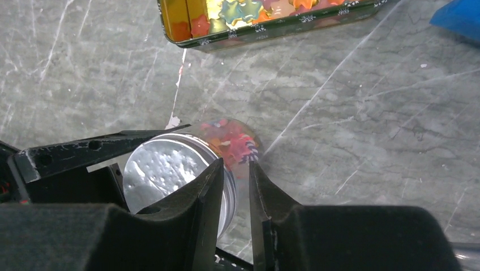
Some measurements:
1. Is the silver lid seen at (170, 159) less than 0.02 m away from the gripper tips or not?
no
